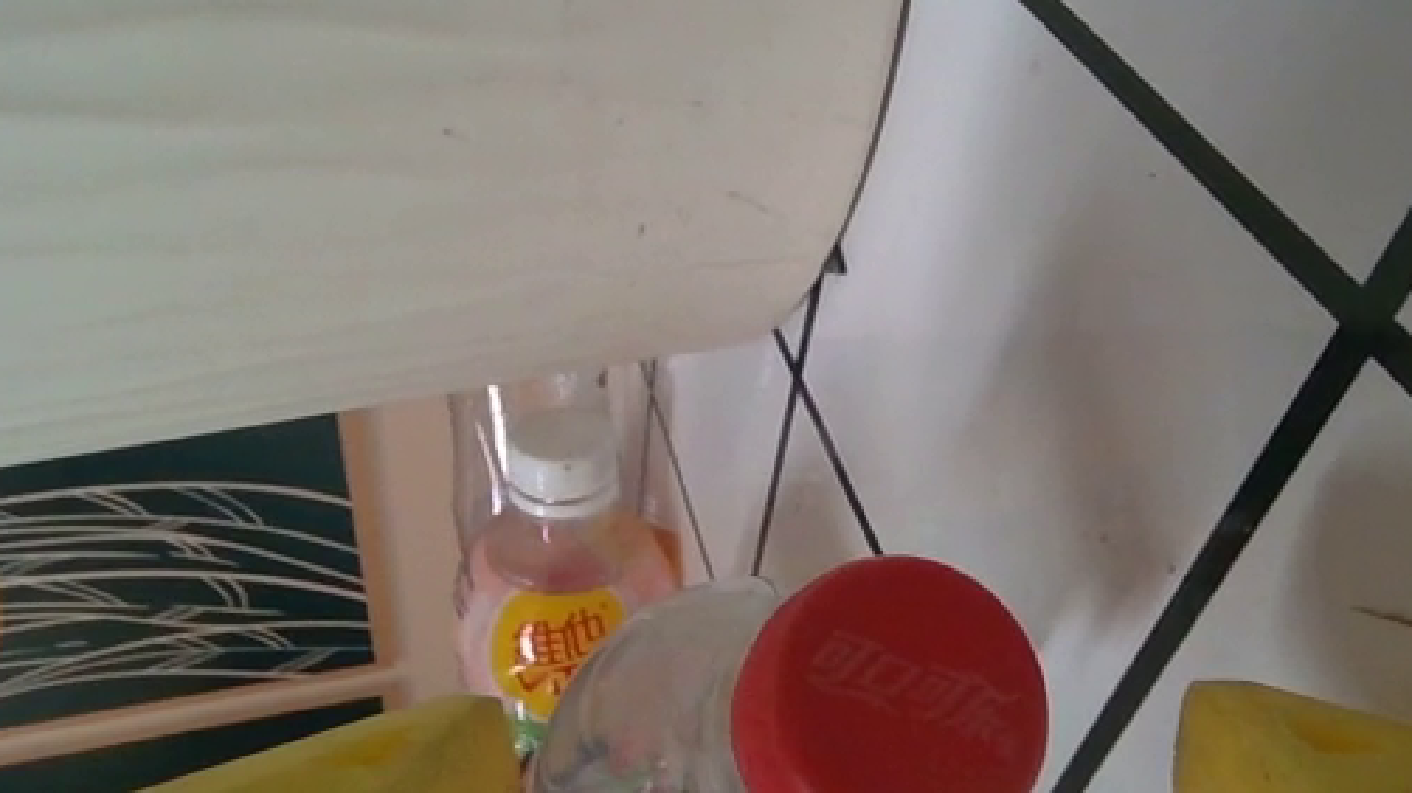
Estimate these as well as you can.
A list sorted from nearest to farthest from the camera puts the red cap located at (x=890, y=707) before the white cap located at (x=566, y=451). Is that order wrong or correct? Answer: correct
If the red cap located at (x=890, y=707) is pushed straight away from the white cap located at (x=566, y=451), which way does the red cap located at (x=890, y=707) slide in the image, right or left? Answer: right
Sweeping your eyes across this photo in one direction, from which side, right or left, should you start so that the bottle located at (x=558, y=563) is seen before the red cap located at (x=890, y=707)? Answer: left
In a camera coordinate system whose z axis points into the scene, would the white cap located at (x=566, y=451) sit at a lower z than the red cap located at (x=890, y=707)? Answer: no
